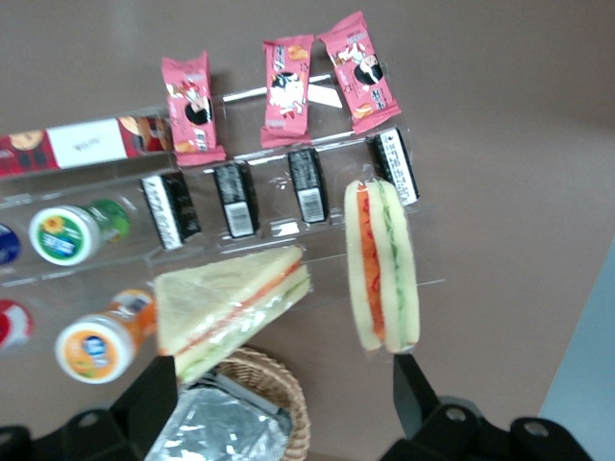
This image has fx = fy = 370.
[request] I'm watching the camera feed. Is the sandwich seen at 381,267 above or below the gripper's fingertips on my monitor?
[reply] Above.
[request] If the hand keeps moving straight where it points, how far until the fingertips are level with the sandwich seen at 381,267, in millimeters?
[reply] 143 millimeters.
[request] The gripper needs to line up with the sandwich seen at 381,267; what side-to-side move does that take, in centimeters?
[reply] 6 centimeters right.
